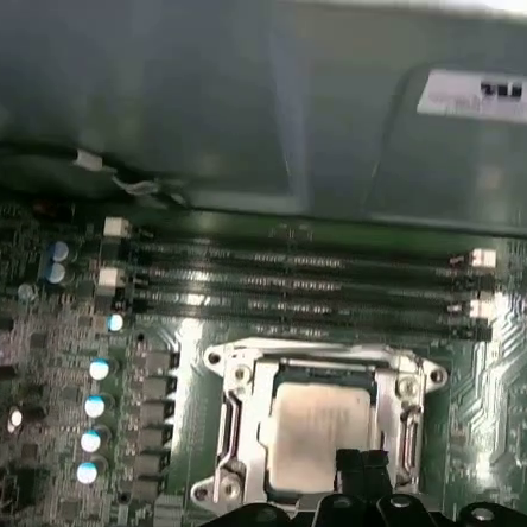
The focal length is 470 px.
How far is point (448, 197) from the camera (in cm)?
16.7
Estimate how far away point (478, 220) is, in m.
0.20
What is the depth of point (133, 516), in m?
0.19
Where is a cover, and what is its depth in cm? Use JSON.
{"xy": [237, 387], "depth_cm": 19.3}
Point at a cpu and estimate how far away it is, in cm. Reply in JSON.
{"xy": [316, 423], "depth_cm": 18.9}
